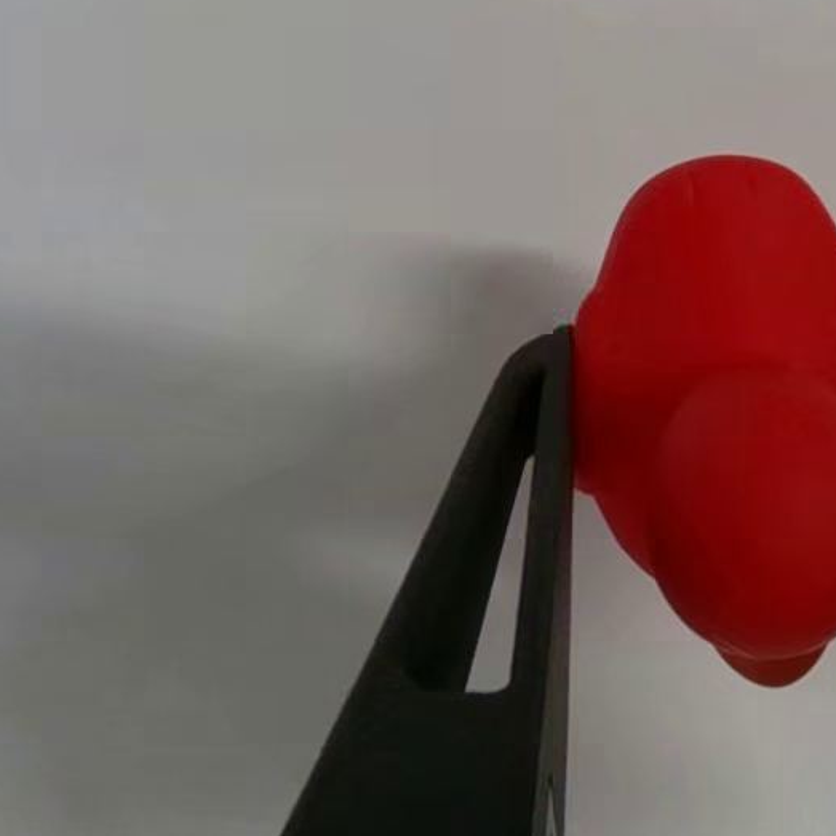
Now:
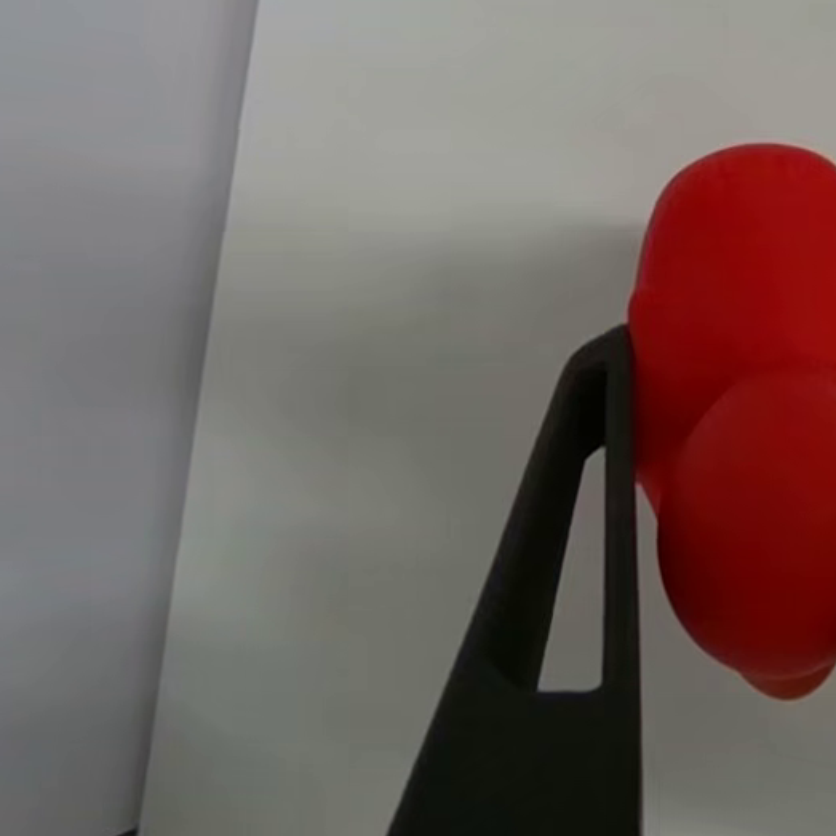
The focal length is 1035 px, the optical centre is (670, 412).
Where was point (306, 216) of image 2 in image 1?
out of view
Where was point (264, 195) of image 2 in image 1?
out of view
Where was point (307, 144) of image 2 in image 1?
out of view
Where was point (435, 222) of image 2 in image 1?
out of view
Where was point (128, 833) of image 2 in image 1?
out of view
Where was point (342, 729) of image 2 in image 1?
out of view
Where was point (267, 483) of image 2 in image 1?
out of view
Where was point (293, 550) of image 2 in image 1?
out of view
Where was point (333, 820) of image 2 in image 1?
out of view
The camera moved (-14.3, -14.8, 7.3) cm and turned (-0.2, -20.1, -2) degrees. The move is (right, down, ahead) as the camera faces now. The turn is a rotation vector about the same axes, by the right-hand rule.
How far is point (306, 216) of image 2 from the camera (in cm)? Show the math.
Same point in image 1: out of view, so can't triangulate
Estimated depth ≈ 20.9 cm
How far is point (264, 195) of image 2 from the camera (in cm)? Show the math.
Same point in image 1: out of view, so can't triangulate
Estimated depth ≈ 21.3 cm
